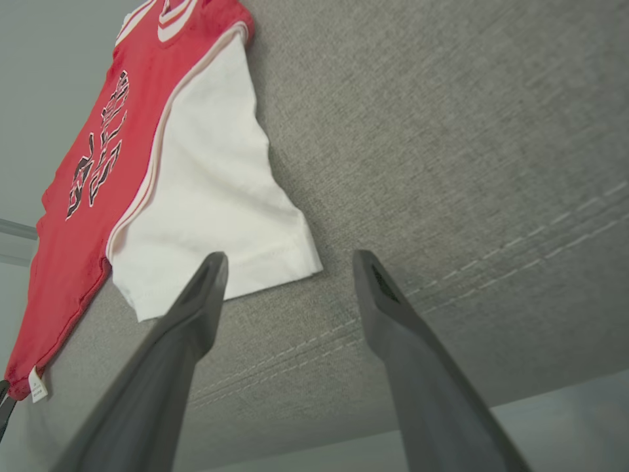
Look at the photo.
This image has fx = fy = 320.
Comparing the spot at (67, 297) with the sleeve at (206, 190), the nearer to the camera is the sleeve at (206, 190).
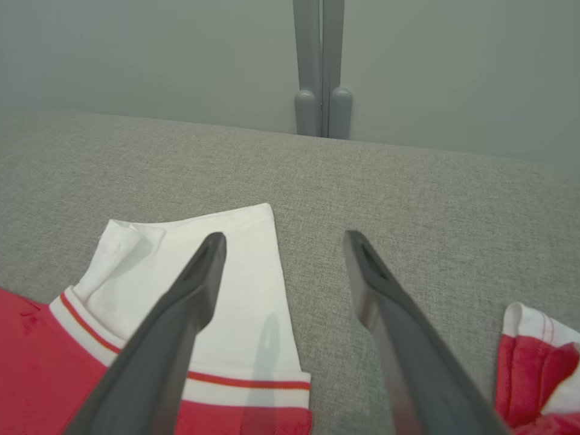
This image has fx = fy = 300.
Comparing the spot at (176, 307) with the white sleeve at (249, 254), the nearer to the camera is the spot at (176, 307).
